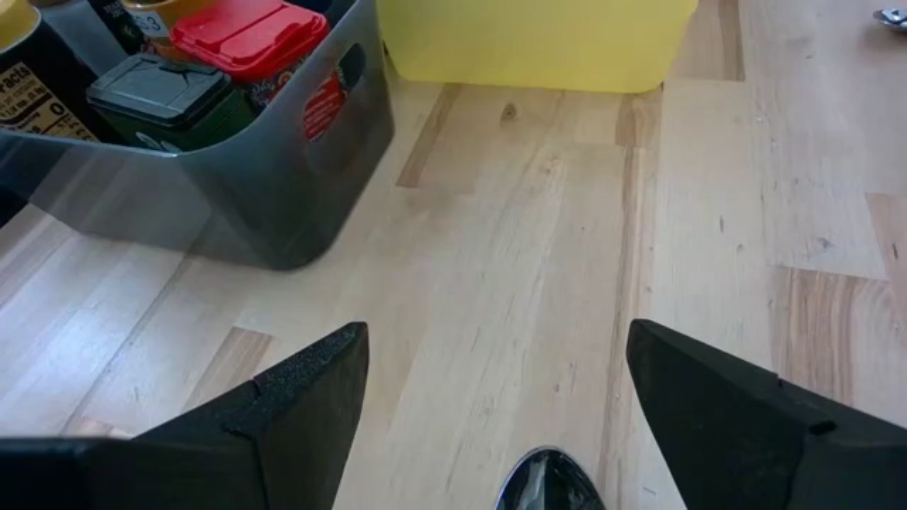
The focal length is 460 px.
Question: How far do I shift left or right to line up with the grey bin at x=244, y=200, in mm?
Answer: I'd say 94 millimetres left.

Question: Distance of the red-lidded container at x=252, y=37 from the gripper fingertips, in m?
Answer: 0.160 metres in a straight line.

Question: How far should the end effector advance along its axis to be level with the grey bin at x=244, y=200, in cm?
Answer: About 8.0 centimetres, forward only.

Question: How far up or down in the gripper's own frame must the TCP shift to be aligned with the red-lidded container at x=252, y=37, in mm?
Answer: You'd move 77 millimetres up.

